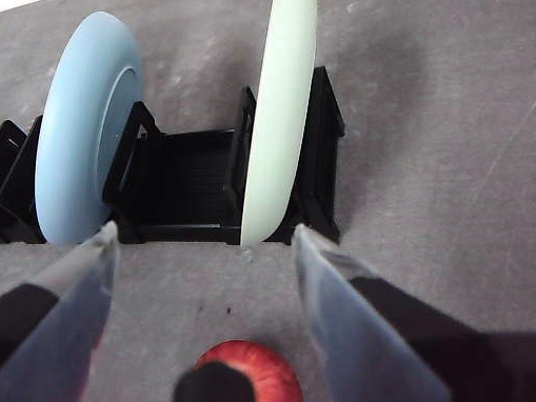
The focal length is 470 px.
To bring the tool in line with the rack at 179,175, nudge it left.
The forward offset of the rack at 179,175 from the gripper's fingertips along the tool axis is 31.6 centimeters.
